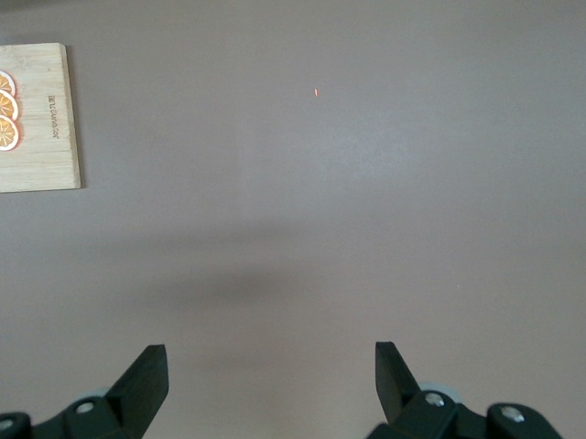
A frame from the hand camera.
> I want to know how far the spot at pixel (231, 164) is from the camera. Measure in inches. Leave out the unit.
23.6
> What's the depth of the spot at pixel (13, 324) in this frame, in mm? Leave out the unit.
641
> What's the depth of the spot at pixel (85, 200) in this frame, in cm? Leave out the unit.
61.3
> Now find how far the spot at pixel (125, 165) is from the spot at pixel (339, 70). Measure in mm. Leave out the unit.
394
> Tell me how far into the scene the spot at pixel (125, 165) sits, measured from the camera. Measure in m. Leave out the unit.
0.605
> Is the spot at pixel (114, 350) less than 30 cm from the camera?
no
